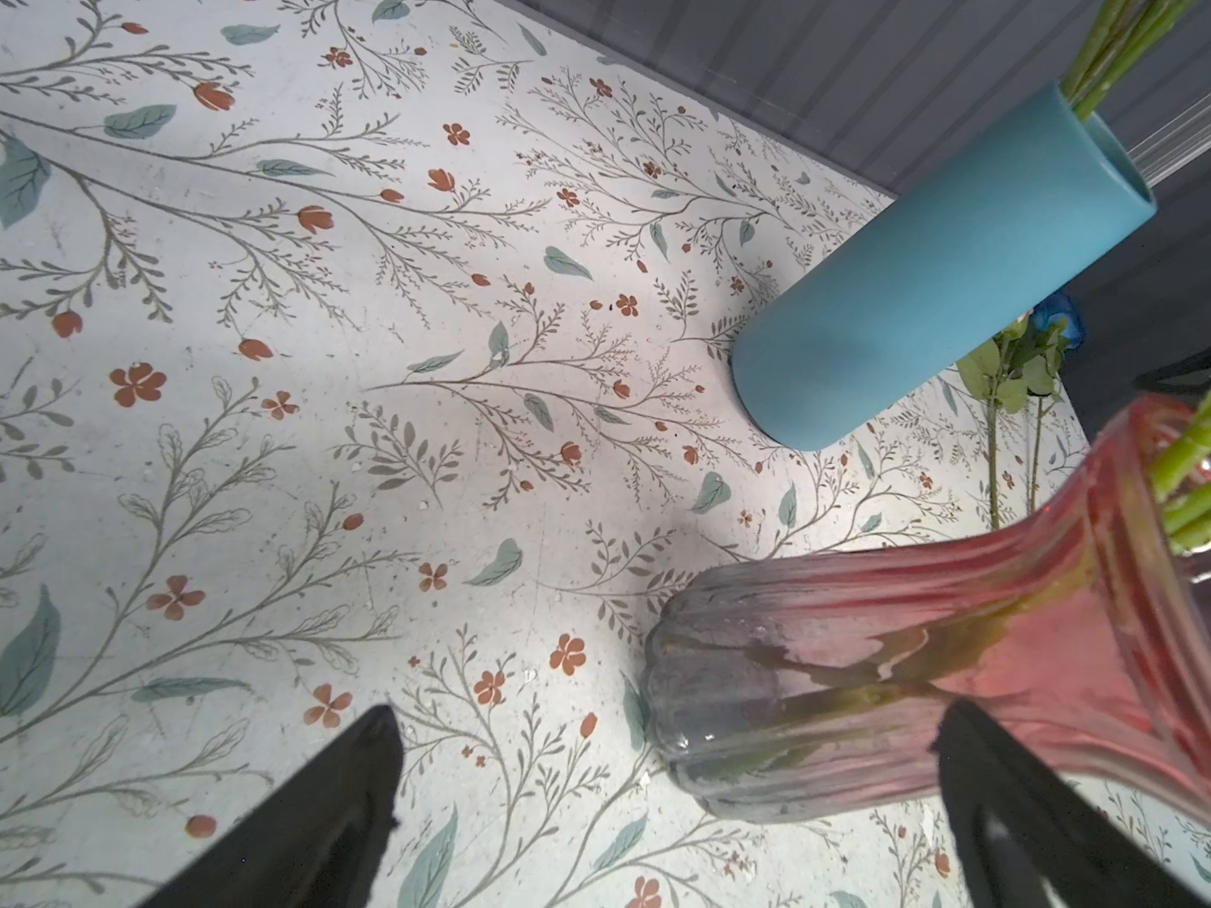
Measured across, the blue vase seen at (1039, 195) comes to 8 cm.
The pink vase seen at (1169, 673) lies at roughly 10 cm from the camera.
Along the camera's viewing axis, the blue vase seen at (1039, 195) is 23 cm out.
